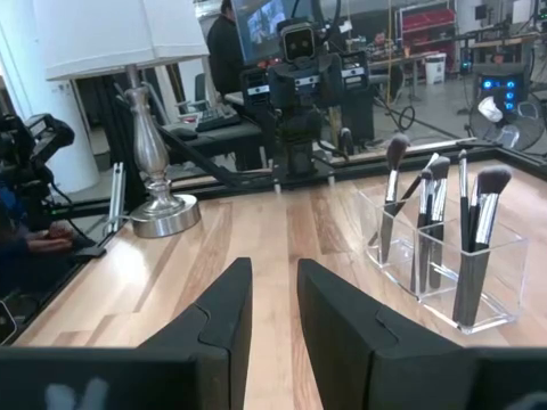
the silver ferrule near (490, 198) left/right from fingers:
Right 0.205m
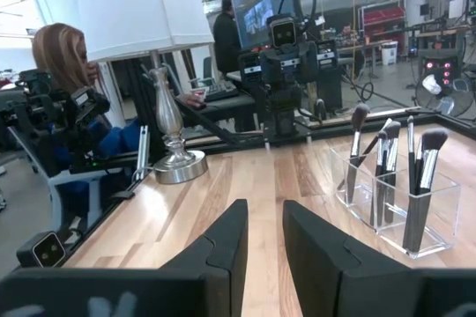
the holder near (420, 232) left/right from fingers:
Right 0.187m
